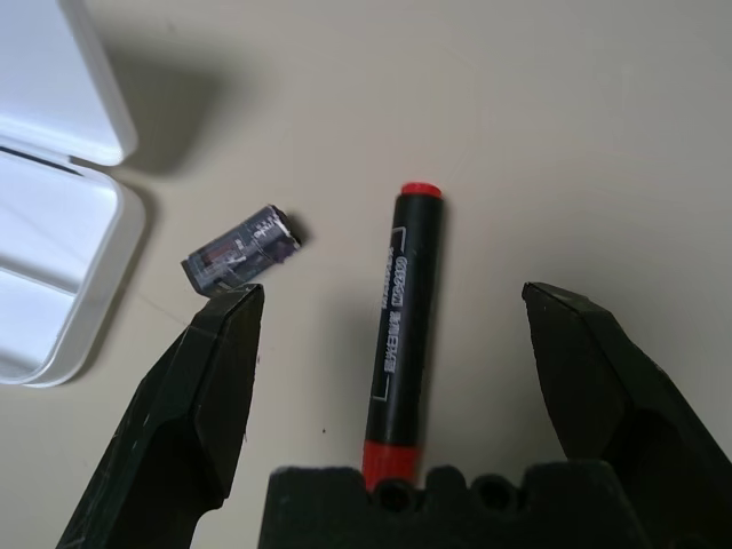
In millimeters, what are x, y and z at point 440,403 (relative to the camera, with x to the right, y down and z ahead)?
(29, 46, 160)

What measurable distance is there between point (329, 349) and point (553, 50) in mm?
157

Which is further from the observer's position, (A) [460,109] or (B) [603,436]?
(A) [460,109]

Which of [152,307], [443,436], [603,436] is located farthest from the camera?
[152,307]

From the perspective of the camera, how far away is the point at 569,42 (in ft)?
0.63

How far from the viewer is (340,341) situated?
16.9cm

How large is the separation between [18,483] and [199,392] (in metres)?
0.14

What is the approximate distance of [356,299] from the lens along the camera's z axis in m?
0.17

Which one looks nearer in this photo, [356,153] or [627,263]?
[627,263]

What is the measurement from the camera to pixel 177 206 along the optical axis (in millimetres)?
189

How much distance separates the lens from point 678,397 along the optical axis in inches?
2.98

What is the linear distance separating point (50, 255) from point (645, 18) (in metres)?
0.27

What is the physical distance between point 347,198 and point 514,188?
66 mm

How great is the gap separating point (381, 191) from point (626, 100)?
0.351 ft

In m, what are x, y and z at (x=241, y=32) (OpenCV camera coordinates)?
(-0.055, -0.113, 0.210)

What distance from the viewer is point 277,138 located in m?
0.19

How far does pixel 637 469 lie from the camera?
0.08 metres

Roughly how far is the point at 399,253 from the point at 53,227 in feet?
0.47

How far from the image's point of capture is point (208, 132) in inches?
7.77

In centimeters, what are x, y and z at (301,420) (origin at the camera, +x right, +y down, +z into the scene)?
(-2.1, 5.2, 16.2)

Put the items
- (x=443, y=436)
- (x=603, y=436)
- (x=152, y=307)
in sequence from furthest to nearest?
1. (x=152, y=307)
2. (x=443, y=436)
3. (x=603, y=436)

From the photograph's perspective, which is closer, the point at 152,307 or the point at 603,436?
the point at 603,436

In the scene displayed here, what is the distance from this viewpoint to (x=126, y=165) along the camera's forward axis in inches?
7.75
